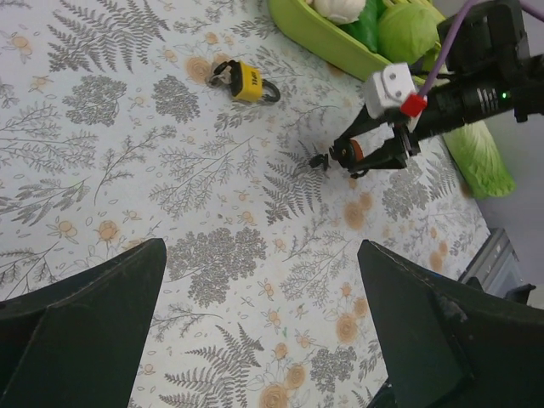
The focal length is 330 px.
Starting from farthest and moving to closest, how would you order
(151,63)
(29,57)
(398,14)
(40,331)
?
(398,14), (151,63), (29,57), (40,331)

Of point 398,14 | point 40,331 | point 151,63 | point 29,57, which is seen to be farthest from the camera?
point 398,14

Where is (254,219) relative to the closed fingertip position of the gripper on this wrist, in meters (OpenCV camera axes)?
(-0.013, -0.002, 0.286)

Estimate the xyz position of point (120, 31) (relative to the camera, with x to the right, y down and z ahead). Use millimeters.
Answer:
(-172, -207, 390)

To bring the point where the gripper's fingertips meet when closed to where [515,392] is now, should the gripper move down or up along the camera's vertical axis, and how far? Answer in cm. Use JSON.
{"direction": "down", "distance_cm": 1.6}

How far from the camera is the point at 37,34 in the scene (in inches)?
13.50

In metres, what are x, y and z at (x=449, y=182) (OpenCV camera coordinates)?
(0.392, -0.053, 0.706)

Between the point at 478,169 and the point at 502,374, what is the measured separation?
74.9 centimetres

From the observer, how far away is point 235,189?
42.9 centimetres

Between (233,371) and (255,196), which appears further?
(255,196)

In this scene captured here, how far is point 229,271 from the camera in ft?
1.319

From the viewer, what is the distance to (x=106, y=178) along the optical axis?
35.0cm

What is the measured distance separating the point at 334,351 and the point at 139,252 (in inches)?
16.09

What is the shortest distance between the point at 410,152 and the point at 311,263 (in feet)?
0.645

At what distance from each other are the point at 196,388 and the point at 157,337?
0.231 feet

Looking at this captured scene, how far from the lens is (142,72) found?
15.51 inches

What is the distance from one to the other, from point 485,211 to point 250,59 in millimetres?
648

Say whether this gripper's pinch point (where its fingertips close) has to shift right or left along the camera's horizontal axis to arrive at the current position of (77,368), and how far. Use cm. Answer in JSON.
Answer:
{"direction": "left", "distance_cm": 4.5}

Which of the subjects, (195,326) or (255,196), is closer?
(195,326)

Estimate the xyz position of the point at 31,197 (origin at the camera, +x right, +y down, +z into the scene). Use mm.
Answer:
(-221, -9, 311)

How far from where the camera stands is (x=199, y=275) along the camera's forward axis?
15.02 inches

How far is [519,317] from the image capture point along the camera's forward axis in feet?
0.216

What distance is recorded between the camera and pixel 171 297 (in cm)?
36.0

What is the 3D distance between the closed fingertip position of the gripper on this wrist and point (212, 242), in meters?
0.258

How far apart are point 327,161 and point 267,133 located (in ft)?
0.364

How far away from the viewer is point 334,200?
517mm

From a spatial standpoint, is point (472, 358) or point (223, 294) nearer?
point (472, 358)
